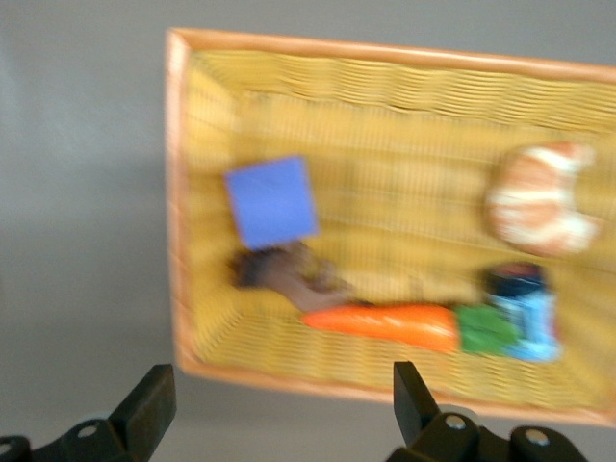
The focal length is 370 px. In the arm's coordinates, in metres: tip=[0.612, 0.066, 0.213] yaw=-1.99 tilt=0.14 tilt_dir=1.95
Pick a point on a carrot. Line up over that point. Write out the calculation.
Carrot: at (385, 322)
Spot straight below the gripper: (317, 246)
Offset right in the image ≈ 0.066 m
Offset up in the image ≈ -0.069 m
Image right, in the arm's axes = (cos(yaw), sin(yaw)) = (cos(-1.99), sin(-1.99)) = (-0.407, -0.913)
Image up, in the arm's axes = (-sin(yaw), cos(yaw)) = (0.913, -0.407)
Move = offset right * image right + offset up * image up = 0.066 * (-0.407, -0.913) + (-0.069) * (0.913, -0.407) = (-0.090, -0.032) m
New position = tip + move = (0.612, 0.066) + (-0.090, -0.032) = (0.522, 0.034) m
Length of the move = sqrt((-0.090)^2 + (-0.032)^2) = 0.096 m
Lined up before moving (within 0.02 m)? 0.096 >= 0.02, so no
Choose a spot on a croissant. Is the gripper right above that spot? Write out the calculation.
Croissant: at (541, 199)
Spot straight below the gripper: (317, 246)
Offset right in the image ≈ 0.188 m
Offset up in the image ≈ 0.051 m
Image right, in the arm's axes = (cos(yaw), sin(yaw)) = (cos(-1.99), sin(-1.99)) = (-0.407, -0.913)
Image up, in the arm's axes = (-sin(yaw), cos(yaw)) = (0.913, -0.407)
Move = offset right * image right + offset up * image up = 0.188 * (-0.407, -0.913) + 0.051 * (0.913, -0.407) = (-0.030, -0.192) m
New position = tip + move = (0.612, 0.066) + (-0.030, -0.192) = (0.582, -0.126) m
Length of the move = sqrt((-0.030)^2 + (-0.192)^2) = 0.194 m
Lined up (within 0.02 m)? 0.194 >= 0.02, so no
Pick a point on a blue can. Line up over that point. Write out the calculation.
Blue can: at (524, 308)
Spot straight below the gripper: (317, 246)
Offset right in the image ≈ 0.184 m
Offset up in the image ≈ -0.044 m
Image right, in the arm's axes = (cos(yaw), sin(yaw)) = (cos(-1.99), sin(-1.99)) = (-0.407, -0.913)
Image up, in the arm's axes = (-sin(yaw), cos(yaw)) = (0.913, -0.407)
Move = offset right * image right + offset up * image up = 0.184 * (-0.407, -0.913) + (-0.044) * (0.913, -0.407) = (-0.115, -0.150) m
New position = tip + move = (0.612, 0.066) + (-0.115, -0.150) = (0.497, -0.084) m
Length of the move = sqrt((-0.115)^2 + (-0.150)^2) = 0.189 m
Lined up before moving (within 0.02 m)? 0.189 >= 0.02, so no
